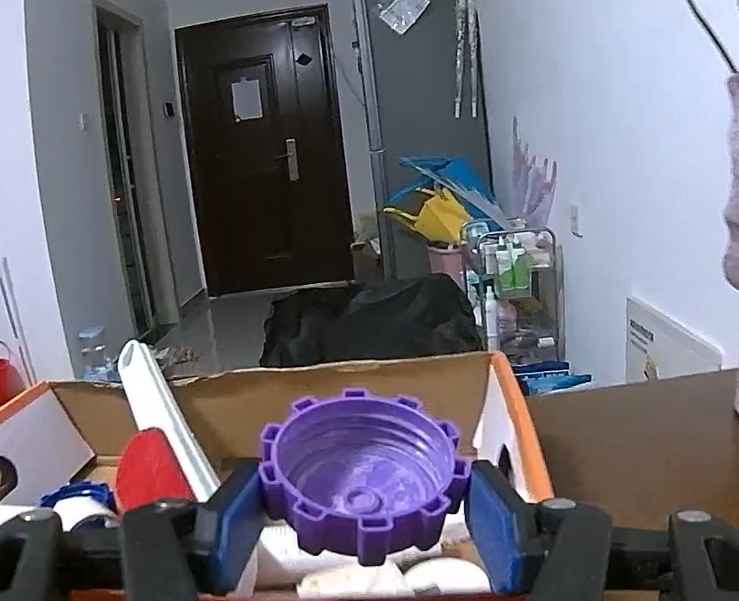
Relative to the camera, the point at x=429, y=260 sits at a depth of 269 centimetres.
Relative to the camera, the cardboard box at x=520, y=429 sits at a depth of 27 centimetres.
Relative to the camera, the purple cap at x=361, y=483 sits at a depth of 14 centimetres.
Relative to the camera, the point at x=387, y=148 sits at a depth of 281 centimetres.
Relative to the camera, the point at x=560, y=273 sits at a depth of 187 centimetres.
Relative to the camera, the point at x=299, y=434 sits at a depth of 15 centimetres.
